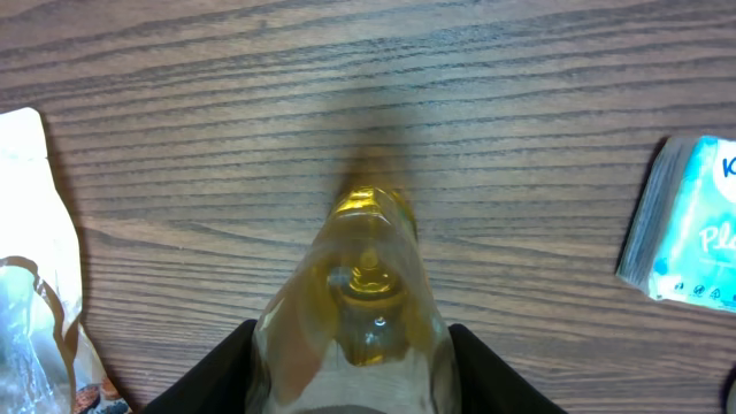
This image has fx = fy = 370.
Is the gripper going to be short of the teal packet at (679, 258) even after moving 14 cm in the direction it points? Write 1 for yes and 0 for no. 0
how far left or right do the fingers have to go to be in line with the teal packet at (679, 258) Right 13.9 cm
